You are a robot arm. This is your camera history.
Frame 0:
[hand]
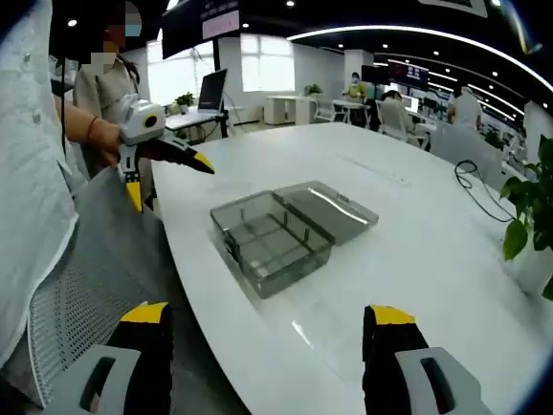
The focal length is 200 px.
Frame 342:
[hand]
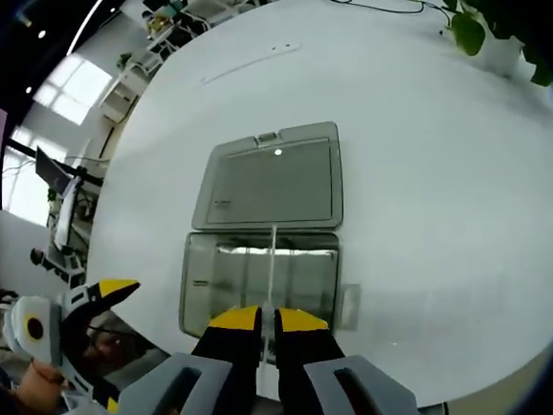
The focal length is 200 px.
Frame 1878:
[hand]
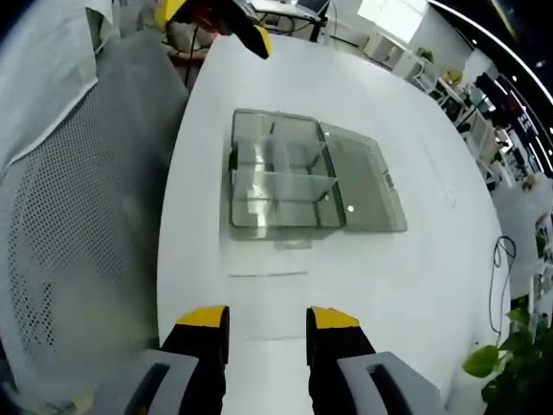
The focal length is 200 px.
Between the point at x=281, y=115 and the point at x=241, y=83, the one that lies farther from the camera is the point at x=241, y=83.
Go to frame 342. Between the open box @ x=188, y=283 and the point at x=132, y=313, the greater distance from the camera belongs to the point at x=132, y=313.
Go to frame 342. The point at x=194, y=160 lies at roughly 32.2 cm from the camera.
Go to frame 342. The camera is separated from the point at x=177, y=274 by 26.3 cm.
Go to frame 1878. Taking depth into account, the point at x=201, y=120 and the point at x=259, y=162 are 12.5 cm apart.
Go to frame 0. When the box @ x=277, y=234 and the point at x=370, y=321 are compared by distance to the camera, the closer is the point at x=370, y=321.
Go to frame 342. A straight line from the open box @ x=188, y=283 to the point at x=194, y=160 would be 21.1 cm long.
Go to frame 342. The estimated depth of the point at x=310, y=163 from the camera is 20.4 cm.
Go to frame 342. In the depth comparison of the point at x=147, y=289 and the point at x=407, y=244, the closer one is the point at x=407, y=244.
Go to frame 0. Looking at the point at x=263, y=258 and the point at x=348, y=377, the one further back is the point at x=263, y=258.
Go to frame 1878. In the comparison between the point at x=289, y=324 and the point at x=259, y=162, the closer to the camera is the point at x=289, y=324.
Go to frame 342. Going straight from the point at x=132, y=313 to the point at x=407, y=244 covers 46.6 cm.
